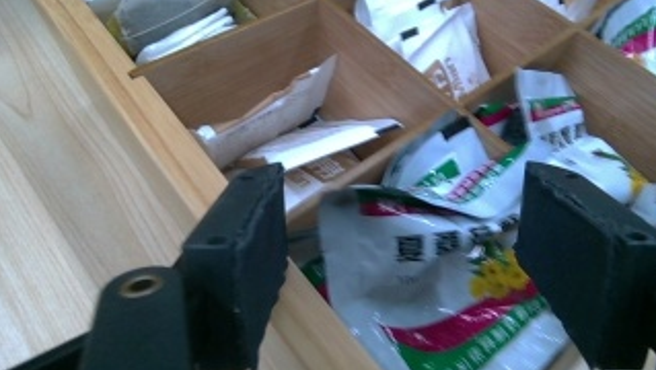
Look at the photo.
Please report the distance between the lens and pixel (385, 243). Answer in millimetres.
Close to 112 mm.
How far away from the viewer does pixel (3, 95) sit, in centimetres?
Looks like 23.1 cm.
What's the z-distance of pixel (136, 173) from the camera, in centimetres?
Depth: 20.8 cm.
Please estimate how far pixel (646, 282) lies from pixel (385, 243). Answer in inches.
2.3 in or so.
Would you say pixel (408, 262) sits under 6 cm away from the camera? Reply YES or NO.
NO
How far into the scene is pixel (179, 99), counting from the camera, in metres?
0.155 m from the camera.
